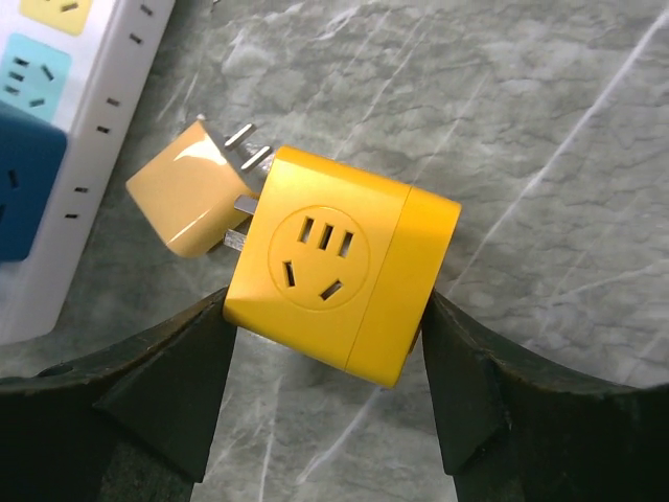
> How far is the spot at pixel <240, 39> from where the picture was taken?
19.1 cm
> Which object has the greater depth, the spot at pixel <294, 247> or the spot at pixel <497, 460>?
the spot at pixel <294, 247>
> Along the viewing direction, how far away is the spot at pixel <471, 423>?
9.0 cm
> 7.4 cm: is the spot at pixel <363, 357> farther than that from the camera? Reply YES or NO.
YES
> How far does the camera sit from the spot at pixel <321, 468>?
18.3 cm
> Tell me the distance from the viewpoint to the spot at pixel <454, 214>.
11.9 cm
> Calculate the distance from the spot at pixel <240, 39> to the spot at pixel <363, 357>.
15.7 cm
